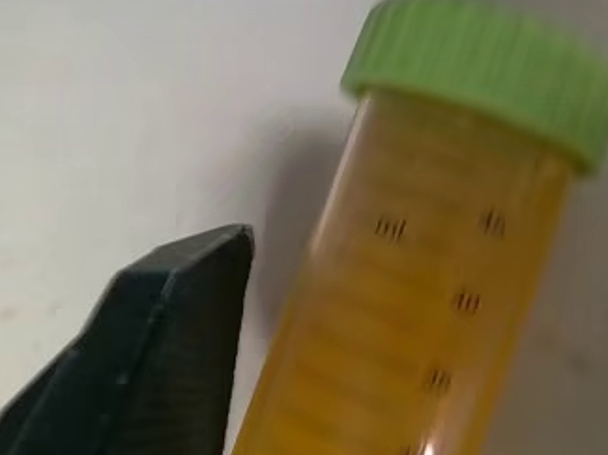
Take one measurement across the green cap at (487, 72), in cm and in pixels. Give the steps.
Real size ≈ 1.3 cm
Endpoints: (475, 111), (509, 10)
Size in pixels = √((509 − 475)² + (111 − 10)²) = 107 px
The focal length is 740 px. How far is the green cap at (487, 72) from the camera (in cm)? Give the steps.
Depth = focal length × real size / size in pixels = 740 × 1.3 / 107 = 9.0 cm
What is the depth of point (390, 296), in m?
0.089
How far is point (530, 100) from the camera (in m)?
0.087
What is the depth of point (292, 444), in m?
0.089
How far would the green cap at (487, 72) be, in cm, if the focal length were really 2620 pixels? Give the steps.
Depth = focal length × real size / size in pixels = 2620 × 1.3 / 107 = 31.8 cm
